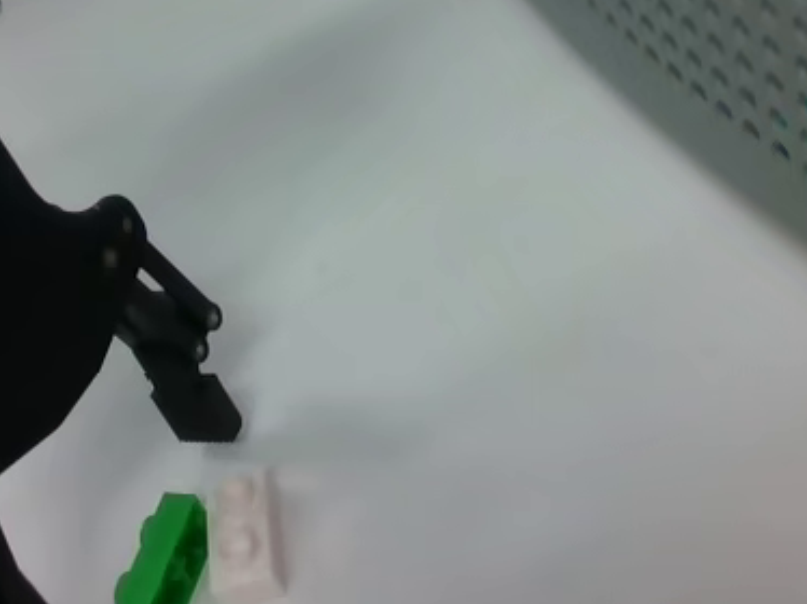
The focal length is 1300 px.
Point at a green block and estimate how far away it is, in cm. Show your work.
Position in the image: (162, 564)
Edge pixels: (137, 553), (200, 580)
Size in the image = sqrt((200 - 137)**2 + (580 - 553)**2) = 69 px
Physical size ~ 1.7 cm
Distance from the camera = focal length * physical size / size in the image = 1300 * 1.7 / 69 = 32.0 cm
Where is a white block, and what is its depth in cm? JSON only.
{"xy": [249, 531], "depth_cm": 31.3}
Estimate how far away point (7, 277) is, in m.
0.257
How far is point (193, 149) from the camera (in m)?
0.447
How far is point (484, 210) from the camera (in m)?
0.378
